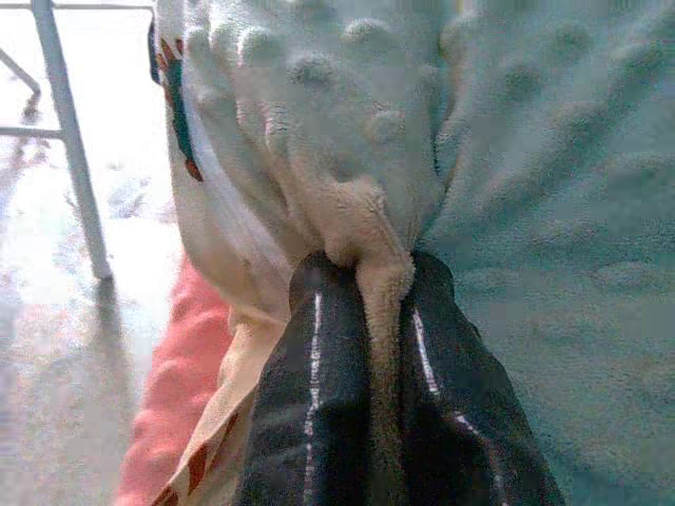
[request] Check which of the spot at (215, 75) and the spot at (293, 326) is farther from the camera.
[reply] the spot at (215, 75)
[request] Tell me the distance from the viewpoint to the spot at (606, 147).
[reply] approx. 8.6 cm
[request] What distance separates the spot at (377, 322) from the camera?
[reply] approx. 7.0 cm
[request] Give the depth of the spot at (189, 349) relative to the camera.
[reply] approx. 17.3 cm
